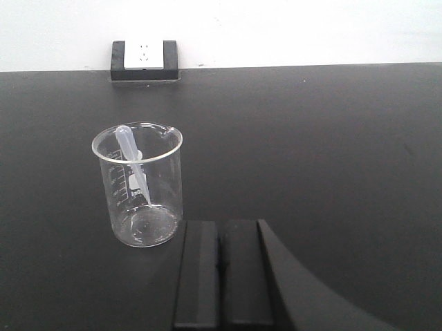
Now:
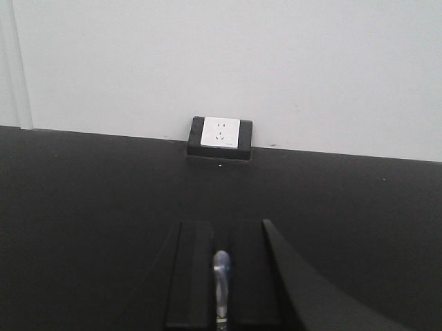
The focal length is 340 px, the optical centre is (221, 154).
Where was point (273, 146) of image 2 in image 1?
[201, 65]
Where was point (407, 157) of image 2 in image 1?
[325, 63]
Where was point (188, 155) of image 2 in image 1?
[113, 80]
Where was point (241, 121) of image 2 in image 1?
[164, 41]
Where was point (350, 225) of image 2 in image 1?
[275, 117]
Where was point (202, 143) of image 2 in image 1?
[126, 66]
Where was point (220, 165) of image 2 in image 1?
[148, 86]
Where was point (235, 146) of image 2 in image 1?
[161, 66]
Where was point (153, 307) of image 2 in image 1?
on the gripper
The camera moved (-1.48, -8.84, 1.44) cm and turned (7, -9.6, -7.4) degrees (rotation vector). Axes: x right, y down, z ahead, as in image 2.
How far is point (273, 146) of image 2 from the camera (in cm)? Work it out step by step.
Same point in image 1: (201, 65)
Lens distortion: small
Corrected for the turn = (201, 65) rotated by (-7, 9.6, 7.4) degrees = (267, 110)
Shift in y = 110 − 146 = -36 px
Pixels from centre = 110 − 154 = -44 px
Depth = (focal length × move down − pixels from centre × move ahead) / shift = (340 × (-8.84) − (-44) × 1.44) / (-36) = (-3005.6 − (-63.36)) / (-36) = -2942.24 / (-36) = 81.7 cm
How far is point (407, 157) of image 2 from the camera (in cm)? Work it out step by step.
Same point in image 1: (325, 63)
Lens distortion: small
Corrected for the turn = (325, 63) rotated by (-7, 9.6, 7.4) degrees = (397, 120)
Shift in y = 120 − 157 = -37 px
Pixels from centre = 120 − 154 = -34 px
Depth = (focal length × move down − pixels from centre × move ahead) / shift = (340 × (-8.84) − (-34) × 1.44) / (-37) = (-3005.6 − (-48.96)) / (-37) = -2956.64 / (-37) = 79.9 cm
